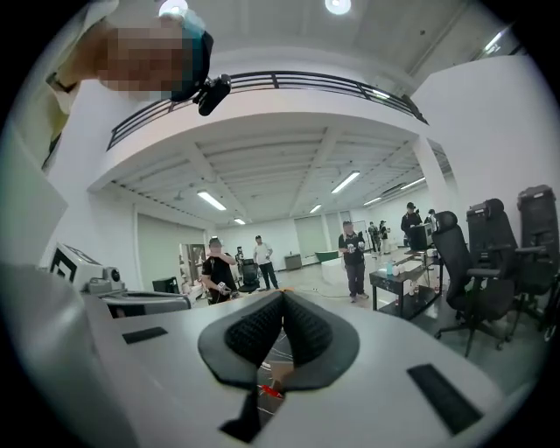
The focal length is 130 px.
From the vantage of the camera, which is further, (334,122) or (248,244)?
(248,244)

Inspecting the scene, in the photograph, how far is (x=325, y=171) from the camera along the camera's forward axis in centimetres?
291.3

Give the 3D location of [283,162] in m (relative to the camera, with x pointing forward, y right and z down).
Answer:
(2.383, 0.050, -1.169)

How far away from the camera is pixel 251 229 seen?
19.792 feet

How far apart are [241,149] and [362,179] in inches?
145.08

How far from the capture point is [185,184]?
7.866 ft

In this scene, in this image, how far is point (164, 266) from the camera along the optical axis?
3.133m

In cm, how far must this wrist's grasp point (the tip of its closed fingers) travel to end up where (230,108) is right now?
170.7

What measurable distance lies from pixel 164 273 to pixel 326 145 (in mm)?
5188

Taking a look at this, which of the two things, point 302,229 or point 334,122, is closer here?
point 334,122

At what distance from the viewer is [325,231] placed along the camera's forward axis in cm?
602.8

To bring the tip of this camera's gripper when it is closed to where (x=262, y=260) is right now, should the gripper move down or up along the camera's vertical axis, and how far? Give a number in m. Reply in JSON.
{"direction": "down", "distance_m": 1.068}

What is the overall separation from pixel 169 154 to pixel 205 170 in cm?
60.9

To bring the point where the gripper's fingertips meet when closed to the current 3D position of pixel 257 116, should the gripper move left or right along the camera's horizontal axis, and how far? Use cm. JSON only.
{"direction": "left", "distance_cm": 23.2}

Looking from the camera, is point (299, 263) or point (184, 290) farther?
point (299, 263)

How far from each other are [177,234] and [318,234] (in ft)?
19.300

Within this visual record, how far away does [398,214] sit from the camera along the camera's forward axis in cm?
459.7

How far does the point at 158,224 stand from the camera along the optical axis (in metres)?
3.150

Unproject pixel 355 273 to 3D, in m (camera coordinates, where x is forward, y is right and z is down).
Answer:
(2.360, 1.491, 1.000)

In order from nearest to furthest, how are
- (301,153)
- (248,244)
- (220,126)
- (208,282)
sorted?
(220,126), (208,282), (301,153), (248,244)

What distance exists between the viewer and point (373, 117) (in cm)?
121.6

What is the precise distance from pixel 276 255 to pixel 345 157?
4787mm

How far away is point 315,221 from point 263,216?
8.006 feet

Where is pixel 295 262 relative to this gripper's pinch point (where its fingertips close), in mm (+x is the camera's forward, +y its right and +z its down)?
(6008, 672, 1773)

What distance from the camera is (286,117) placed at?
118.3 centimetres

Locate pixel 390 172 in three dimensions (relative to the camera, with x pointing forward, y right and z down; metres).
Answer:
(3.265, 3.390, -1.578)

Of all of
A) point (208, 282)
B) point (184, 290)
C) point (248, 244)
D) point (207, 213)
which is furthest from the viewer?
point (248, 244)
